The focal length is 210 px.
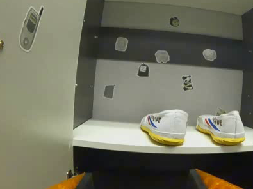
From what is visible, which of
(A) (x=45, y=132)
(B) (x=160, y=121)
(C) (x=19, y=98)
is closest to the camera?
(C) (x=19, y=98)

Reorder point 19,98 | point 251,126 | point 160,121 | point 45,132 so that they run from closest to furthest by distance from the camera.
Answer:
point 19,98
point 45,132
point 160,121
point 251,126

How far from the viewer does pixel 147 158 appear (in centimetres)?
67.2

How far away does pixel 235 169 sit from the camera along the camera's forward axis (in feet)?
1.99

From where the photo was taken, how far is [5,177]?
0.546 feet

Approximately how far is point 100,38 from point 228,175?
69.6 centimetres

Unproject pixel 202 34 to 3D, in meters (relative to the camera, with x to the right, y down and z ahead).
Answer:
(0.253, -0.228, 0.622)

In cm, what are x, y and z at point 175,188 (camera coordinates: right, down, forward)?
(15.3, 34.6, 58.4)

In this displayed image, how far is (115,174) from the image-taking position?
67.5cm

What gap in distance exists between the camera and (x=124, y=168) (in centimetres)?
68.4

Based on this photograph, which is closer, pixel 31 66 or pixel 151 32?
pixel 31 66

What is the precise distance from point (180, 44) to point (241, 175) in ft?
1.79

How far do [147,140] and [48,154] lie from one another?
216 mm

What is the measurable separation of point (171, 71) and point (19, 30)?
53.3 centimetres

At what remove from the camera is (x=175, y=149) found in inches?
14.94

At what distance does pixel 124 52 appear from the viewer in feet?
2.11

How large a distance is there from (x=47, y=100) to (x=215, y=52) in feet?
1.87

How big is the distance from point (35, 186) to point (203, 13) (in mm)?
706

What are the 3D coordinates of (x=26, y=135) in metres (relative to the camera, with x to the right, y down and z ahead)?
(-0.117, 0.055, 0.216)

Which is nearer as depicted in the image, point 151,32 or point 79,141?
point 79,141

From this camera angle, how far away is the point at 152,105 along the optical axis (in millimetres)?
665

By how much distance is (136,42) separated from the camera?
637 mm

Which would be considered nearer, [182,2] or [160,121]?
[160,121]
